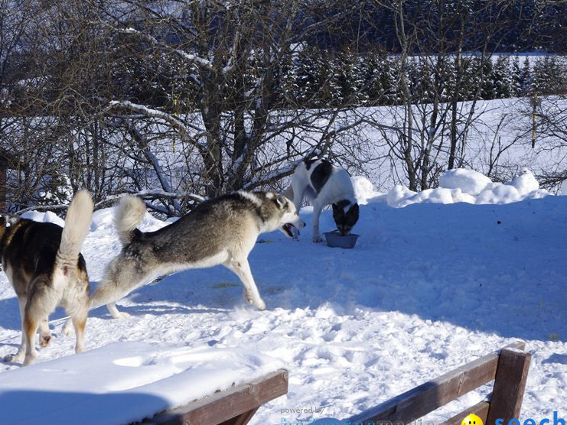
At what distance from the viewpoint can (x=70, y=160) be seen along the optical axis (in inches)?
531

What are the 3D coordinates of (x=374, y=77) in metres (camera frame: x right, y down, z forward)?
(2.23, -3.31, 15.38)

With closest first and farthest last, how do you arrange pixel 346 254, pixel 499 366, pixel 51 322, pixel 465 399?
1. pixel 499 366
2. pixel 465 399
3. pixel 51 322
4. pixel 346 254

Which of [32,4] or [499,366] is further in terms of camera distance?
[32,4]

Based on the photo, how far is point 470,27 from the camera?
1722 cm

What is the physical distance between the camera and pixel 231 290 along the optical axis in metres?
7.70

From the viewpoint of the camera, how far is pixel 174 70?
13.9 metres

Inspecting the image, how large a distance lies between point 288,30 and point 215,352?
1150cm

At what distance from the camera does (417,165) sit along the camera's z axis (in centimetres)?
1685

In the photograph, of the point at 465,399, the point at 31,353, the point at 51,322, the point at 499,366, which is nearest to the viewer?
the point at 499,366

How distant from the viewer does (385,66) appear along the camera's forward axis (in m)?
15.7

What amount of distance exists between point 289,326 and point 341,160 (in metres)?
9.05

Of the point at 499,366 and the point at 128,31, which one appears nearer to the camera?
the point at 499,366

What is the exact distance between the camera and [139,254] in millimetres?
6544

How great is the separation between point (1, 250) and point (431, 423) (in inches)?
163

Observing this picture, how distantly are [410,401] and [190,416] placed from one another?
105 cm

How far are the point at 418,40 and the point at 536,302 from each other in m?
11.5

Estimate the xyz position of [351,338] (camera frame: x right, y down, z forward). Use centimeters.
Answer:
(64, 118, 590)

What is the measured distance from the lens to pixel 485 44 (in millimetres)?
17033

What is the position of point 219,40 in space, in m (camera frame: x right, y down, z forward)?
(-1.39, -3.73, 13.65)

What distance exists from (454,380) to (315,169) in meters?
7.46

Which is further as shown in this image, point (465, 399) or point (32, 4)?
point (32, 4)

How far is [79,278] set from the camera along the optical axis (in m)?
5.39
